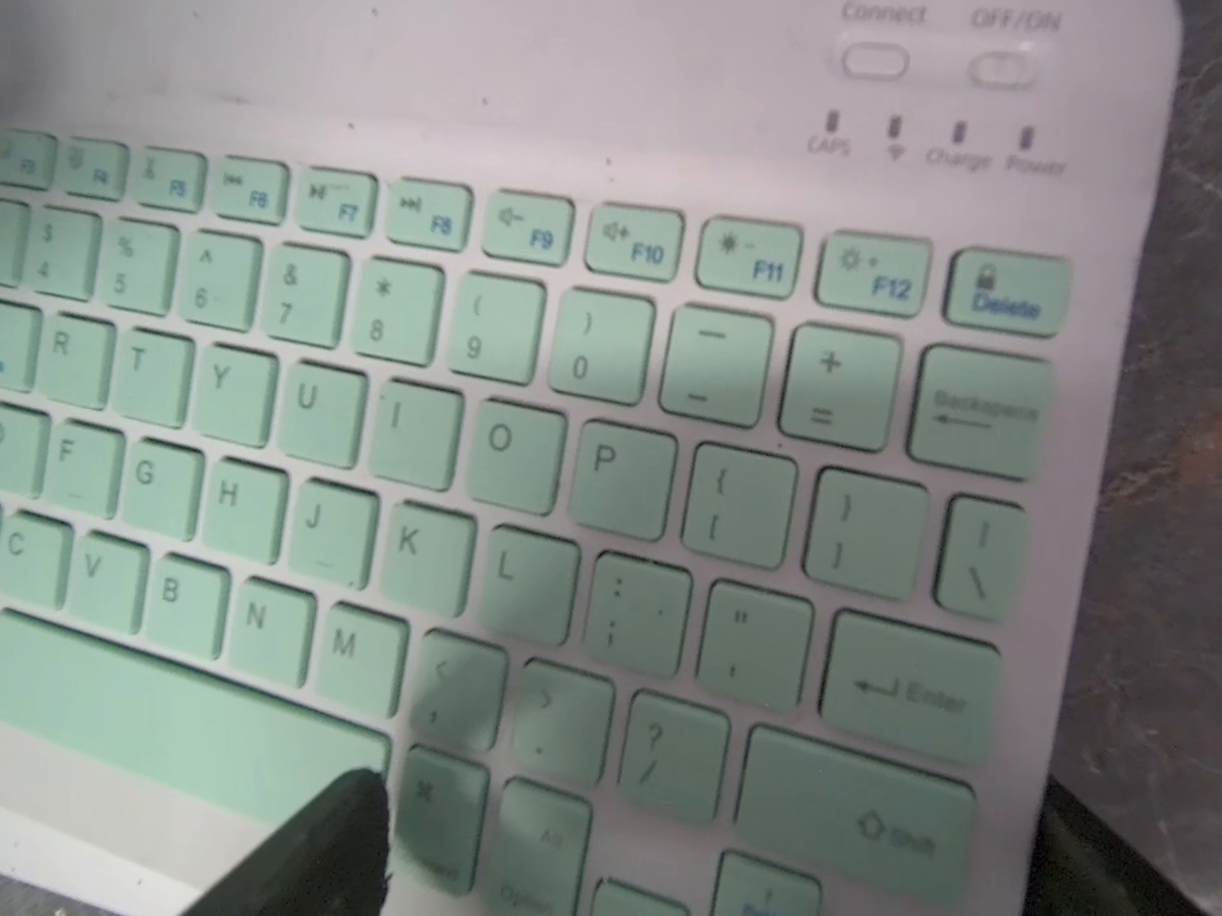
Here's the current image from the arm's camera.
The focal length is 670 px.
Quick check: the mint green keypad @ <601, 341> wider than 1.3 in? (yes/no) No.
